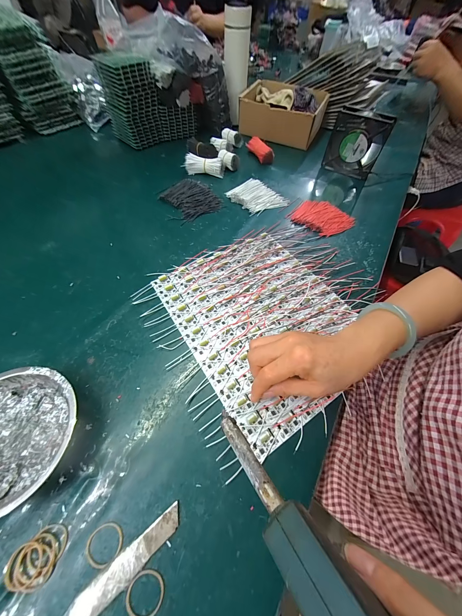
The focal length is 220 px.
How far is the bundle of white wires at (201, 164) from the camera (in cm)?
53.9
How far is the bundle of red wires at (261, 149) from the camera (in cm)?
59.8
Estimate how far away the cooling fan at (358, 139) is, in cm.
53.5
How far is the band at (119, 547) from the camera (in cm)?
20.2
